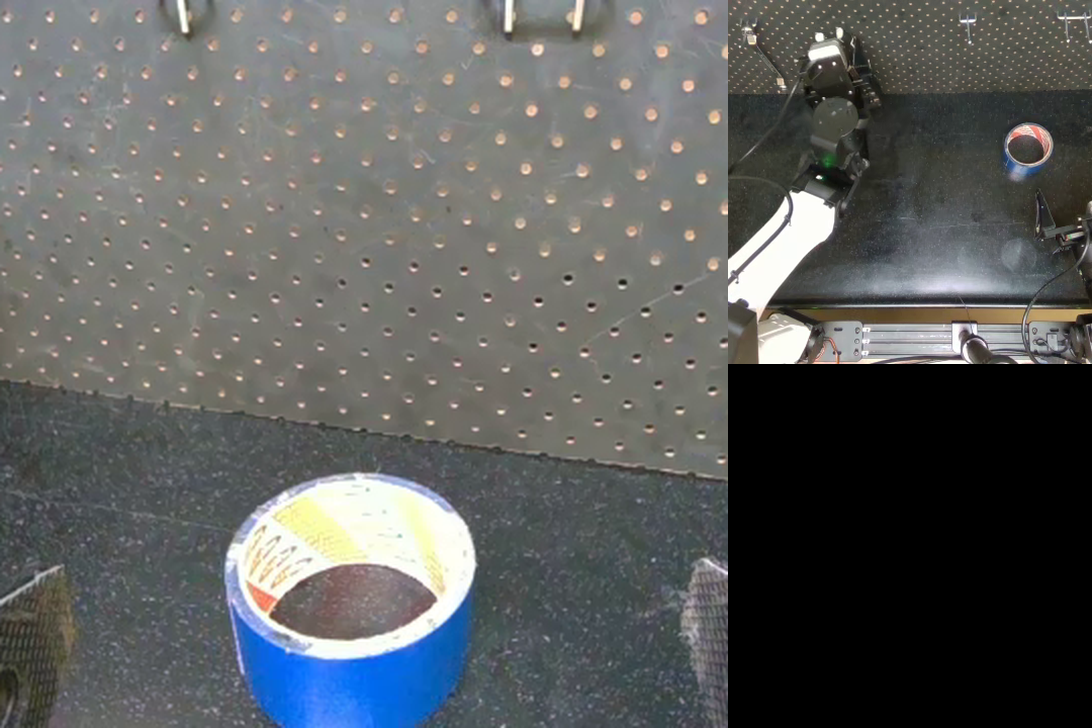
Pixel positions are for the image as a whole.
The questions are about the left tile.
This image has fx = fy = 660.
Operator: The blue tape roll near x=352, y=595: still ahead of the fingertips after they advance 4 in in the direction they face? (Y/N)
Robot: Y.
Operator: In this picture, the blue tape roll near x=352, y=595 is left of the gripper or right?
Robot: left
